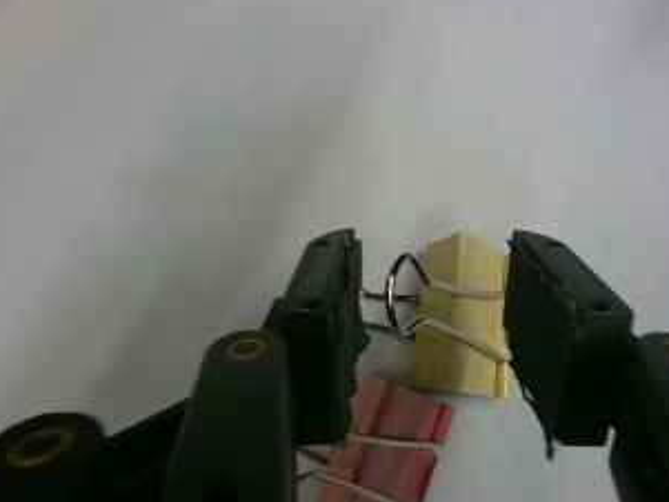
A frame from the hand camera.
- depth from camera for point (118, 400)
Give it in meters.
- It's roughly 0.14 m from the lens.
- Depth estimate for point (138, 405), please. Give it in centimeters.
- I'd estimate 14 cm.
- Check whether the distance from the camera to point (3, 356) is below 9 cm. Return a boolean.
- false
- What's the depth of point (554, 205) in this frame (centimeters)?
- 15 cm or so.
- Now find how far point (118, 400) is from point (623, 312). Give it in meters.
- They're about 0.13 m apart.
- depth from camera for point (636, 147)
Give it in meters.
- 0.15 m, roughly.
